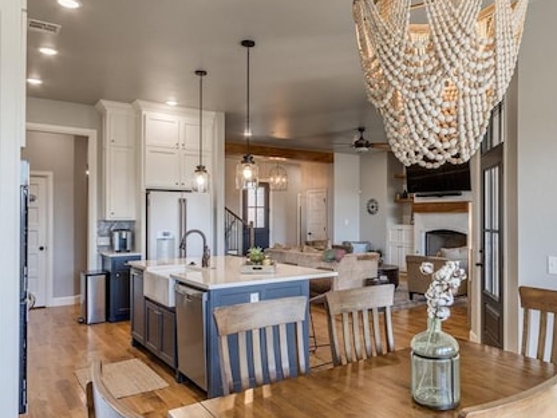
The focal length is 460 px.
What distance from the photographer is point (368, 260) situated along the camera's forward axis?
618 cm

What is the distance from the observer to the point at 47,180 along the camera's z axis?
7.26 meters

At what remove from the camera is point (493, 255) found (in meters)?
3.94

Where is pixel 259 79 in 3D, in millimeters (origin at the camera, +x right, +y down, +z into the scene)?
(-211, -1466, 5208)

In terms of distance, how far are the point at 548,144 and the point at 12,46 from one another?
328 centimetres

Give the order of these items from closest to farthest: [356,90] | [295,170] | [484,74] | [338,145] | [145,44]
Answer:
[484,74], [145,44], [356,90], [338,145], [295,170]

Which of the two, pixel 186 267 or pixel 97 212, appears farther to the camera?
pixel 97 212

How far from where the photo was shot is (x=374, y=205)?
37.1 feet

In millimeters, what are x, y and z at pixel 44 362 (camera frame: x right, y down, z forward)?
(-2231, 1470, 4564)

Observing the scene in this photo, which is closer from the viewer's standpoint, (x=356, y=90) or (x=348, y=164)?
(x=356, y=90)

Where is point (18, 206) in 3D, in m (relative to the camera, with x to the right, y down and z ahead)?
(-1.20, -0.01, 2.20)

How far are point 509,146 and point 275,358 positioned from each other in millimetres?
2671

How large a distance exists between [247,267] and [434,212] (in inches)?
264

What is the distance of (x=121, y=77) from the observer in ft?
17.1

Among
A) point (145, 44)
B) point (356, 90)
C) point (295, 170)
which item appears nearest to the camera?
point (145, 44)

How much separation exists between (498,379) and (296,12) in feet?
9.35

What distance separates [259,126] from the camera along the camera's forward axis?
789cm

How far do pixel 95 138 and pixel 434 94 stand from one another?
6.10 meters

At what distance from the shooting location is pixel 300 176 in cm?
1297

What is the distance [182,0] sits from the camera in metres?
3.32

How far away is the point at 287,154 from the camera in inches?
405

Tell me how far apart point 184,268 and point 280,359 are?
8.34ft
